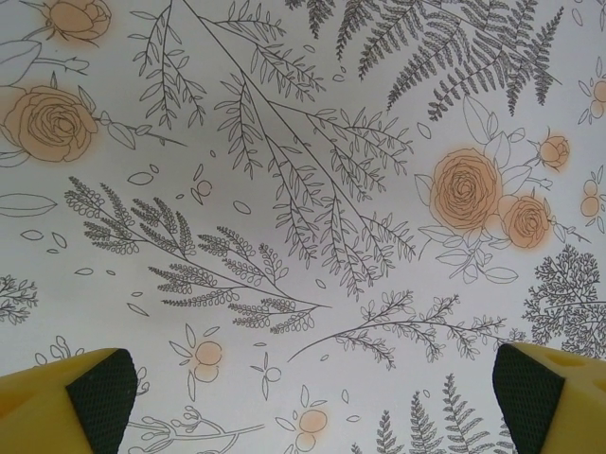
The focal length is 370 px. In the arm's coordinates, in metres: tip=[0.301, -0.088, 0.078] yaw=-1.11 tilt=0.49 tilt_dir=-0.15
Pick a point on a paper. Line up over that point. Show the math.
Paper: at (308, 203)
Going straight down, the gripper lands at: (267, 301)
Error right in the image ~ 0.018 m
Error up in the image ~ 0.041 m
Image right, in the arm's axes = (cos(yaw), sin(yaw)) = (cos(-1.11), sin(-1.11)) = (0.445, -0.896)
Image up, in the arm's axes = (-sin(yaw), cos(yaw)) = (0.896, 0.445)
Move = error right * image right + error up * image up = 0.018 * (0.445, -0.896) + 0.041 * (0.896, 0.445) = (0.045, 0.002) m
Goal = tip + move = (0.301, -0.088) + (0.045, 0.002) = (0.346, -0.086) m
Distance to move = sqrt(0.045**2 + 0.002**2) = 0.045 m
Lined up before the move (within 0.02 m)? 0.045 >= 0.02, so no
